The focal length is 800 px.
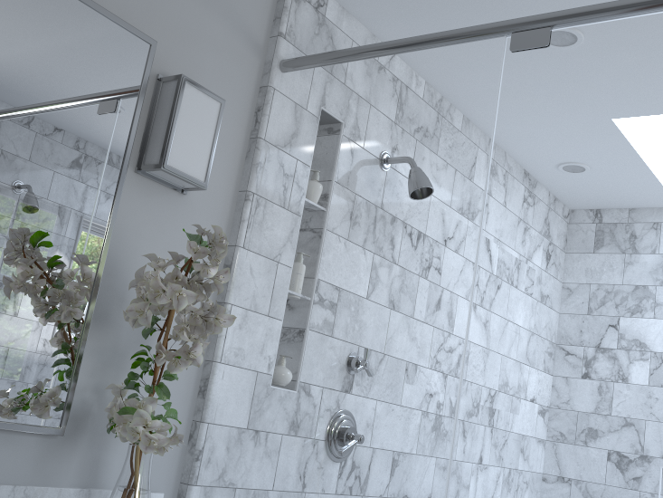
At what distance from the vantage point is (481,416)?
215 inches

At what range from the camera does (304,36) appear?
8.07ft

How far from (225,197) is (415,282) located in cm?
364

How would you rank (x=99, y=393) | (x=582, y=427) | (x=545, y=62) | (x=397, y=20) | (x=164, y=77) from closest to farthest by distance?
(x=99, y=393) < (x=164, y=77) < (x=397, y=20) < (x=582, y=427) < (x=545, y=62)

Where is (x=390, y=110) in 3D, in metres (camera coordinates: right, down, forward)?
(0.47, -1.12, 6.46)

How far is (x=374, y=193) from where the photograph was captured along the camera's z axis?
6059 mm

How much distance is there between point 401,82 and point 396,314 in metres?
2.10

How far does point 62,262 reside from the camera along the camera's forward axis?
1795 millimetres

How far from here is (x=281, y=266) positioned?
5664 millimetres

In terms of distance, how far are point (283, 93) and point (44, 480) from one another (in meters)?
5.03

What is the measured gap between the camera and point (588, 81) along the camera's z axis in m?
6.04

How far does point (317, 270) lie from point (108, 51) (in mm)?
3841

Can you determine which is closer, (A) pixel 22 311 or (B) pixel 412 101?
(A) pixel 22 311

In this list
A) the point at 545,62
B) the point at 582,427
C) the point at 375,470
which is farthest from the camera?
the point at 545,62

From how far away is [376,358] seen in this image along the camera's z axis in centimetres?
533

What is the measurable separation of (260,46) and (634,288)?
4.68 meters

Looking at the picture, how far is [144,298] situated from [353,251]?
401 cm

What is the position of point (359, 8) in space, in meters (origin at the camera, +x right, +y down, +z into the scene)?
(0.09, -0.78, 2.62)

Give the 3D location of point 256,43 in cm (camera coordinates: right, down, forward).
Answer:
(-22, -60, 235)

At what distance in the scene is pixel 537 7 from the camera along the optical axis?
2.44 metres

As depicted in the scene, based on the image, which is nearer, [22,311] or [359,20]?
[22,311]

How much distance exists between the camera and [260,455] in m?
4.84
